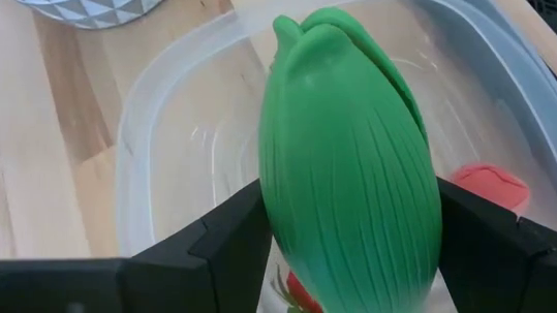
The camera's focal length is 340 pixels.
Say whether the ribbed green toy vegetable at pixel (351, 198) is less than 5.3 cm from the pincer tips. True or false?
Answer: true
